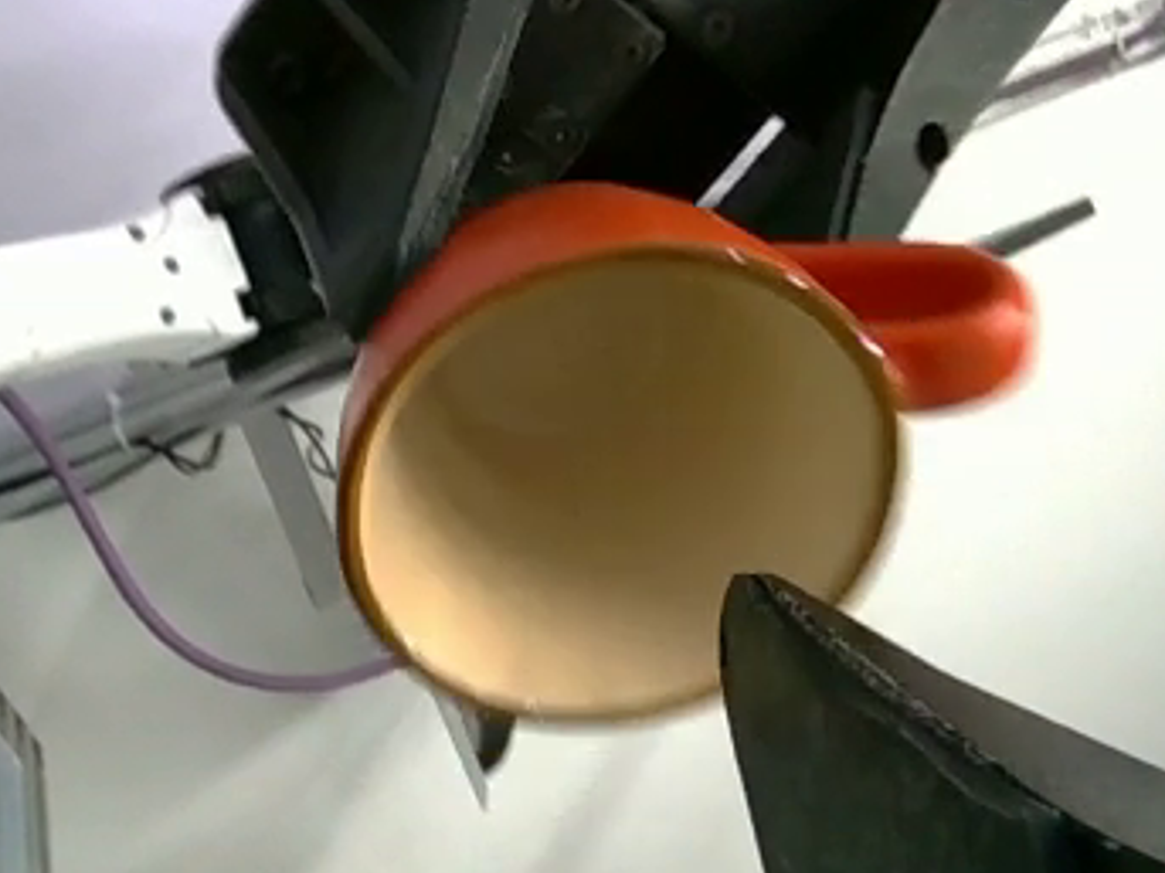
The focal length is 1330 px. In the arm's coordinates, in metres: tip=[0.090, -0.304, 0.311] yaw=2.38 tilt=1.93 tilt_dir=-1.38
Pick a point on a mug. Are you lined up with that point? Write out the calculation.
Mug: at (623, 405)
Spot straight below the gripper: (336, 591)
Gap right in the image: about -0.007 m, ignoring height (the point only appears right of the landing spot because of the viewpoint)
Gap up in the image: about 0.013 m
Image right, in the arm's axes = (cos(yaw), sin(yaw)) = (cos(2.38), sin(2.38)) = (-0.724, 0.690)
Image up, in the arm's axes = (-sin(yaw), cos(yaw)) = (-0.690, -0.724)
Move = gap right * image right + gap up * image up = -0.007 * (-0.724, 0.690) + 0.013 * (-0.690, -0.724) = (-0.004, -0.014) m
Goal = tip + move = (0.090, -0.304) + (-0.004, -0.014) = (0.086, -0.318) m
Length of the move = sqrt((-0.004)^2 + (-0.014)^2) = 0.015 m
Lined up (within 0.02 m)? 0.015 < 0.02, so yes
